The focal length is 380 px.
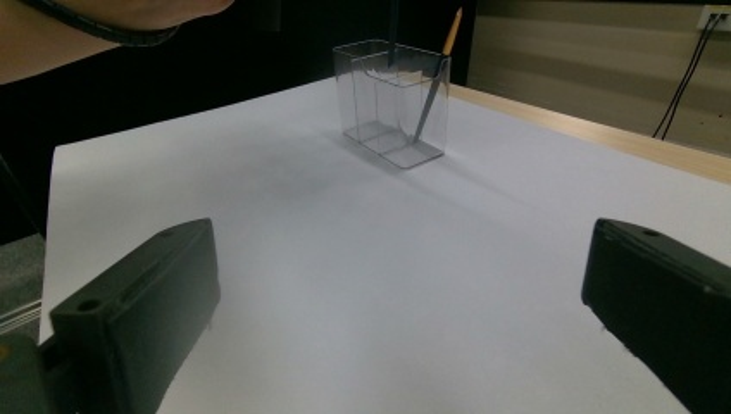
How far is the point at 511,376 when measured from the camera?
7.61 inches

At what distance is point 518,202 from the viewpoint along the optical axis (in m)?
0.319

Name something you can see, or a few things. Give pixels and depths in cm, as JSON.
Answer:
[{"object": "holder", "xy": [380, 130], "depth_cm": 38.4}, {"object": "leaning pen", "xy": [431, 90], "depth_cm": 34.7}]

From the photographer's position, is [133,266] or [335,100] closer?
[133,266]

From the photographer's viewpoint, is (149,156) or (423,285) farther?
(149,156)

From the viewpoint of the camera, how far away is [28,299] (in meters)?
1.202

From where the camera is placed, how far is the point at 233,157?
43.4 centimetres

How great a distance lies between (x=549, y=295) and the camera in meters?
0.235

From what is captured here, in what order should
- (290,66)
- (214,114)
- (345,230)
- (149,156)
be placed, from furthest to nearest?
(290,66) → (214,114) → (149,156) → (345,230)

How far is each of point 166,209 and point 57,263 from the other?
91mm

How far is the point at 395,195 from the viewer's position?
1.125ft

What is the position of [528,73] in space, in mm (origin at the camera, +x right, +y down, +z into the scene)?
(650, -529, 1482)

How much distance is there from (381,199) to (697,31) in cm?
130.7

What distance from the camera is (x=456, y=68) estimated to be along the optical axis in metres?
1.325

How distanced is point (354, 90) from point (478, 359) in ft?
0.958

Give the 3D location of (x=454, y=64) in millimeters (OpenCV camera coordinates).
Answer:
(314, -499, 1314)

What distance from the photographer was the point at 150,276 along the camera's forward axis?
0.065 metres

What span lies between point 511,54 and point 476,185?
54.40 inches
